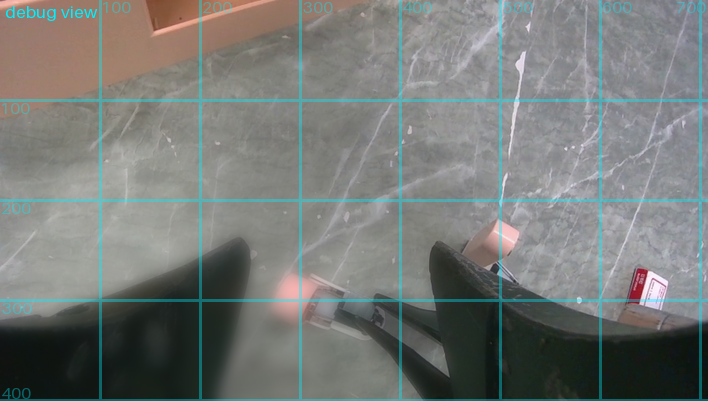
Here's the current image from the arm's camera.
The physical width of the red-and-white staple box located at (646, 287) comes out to 3.8 cm.
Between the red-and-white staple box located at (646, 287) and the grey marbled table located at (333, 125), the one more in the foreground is the grey marbled table.
